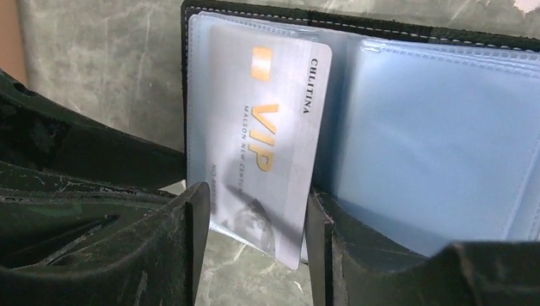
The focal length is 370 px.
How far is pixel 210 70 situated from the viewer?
0.146 m

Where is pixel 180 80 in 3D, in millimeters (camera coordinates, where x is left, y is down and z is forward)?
(43, -35, 179)

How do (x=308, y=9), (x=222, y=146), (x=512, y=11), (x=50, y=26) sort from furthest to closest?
(x=50, y=26), (x=222, y=146), (x=308, y=9), (x=512, y=11)

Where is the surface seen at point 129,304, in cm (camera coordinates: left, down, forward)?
(2.6, 2.8, 7.0)

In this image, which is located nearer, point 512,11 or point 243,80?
point 512,11

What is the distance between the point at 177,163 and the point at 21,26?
16.4 centimetres

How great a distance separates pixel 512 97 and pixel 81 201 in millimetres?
137

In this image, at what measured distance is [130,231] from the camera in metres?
0.100

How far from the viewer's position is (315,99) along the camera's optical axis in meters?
0.121

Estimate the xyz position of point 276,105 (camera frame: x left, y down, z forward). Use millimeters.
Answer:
(-2, -17, 131)

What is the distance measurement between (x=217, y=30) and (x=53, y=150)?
0.299ft

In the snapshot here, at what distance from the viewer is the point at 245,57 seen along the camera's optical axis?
13.3 cm

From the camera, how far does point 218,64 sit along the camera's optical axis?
0.468ft

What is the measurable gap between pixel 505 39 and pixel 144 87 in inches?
6.33

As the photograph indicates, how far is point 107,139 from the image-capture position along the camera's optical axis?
0.167 meters

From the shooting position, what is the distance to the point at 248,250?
18.8cm

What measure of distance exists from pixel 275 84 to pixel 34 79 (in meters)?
0.211

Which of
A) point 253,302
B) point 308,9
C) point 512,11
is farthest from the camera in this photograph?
point 253,302

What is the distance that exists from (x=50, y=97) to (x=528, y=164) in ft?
0.888

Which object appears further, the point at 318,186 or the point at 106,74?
the point at 106,74

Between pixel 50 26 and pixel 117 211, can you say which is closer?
pixel 117 211

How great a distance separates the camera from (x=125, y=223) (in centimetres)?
14.4

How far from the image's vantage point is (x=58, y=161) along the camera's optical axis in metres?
0.166
